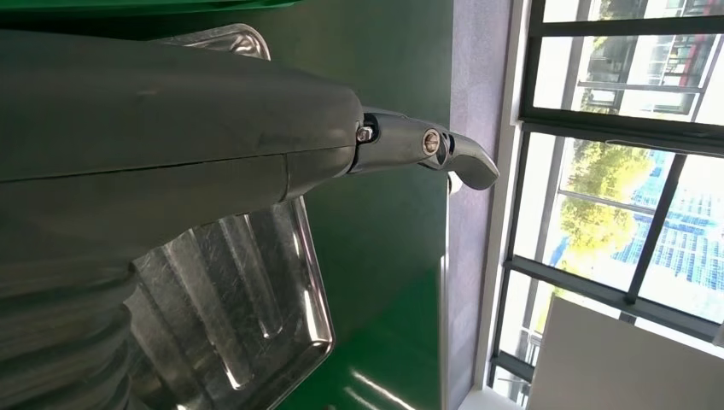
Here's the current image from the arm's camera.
Prompt: what is distance of the surface at column 199, row 236 to the camera
(Unit: inches) Return JSON.
Response: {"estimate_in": 11.1}

Prompt: Could you tell me how far apart the surface at column 199, row 236 and the surface at column 218, row 43 really are, in inches? Return JSON.
Response: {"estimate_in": 5.5}

Prompt: depth of the surface at column 218, row 43
(Unit: inches) Return JSON.
Response: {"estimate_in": 9.5}

Prompt: depth from camera for the surface at column 137, row 350
(Unit: inches) Return JSON.
Response: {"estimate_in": 10.5}

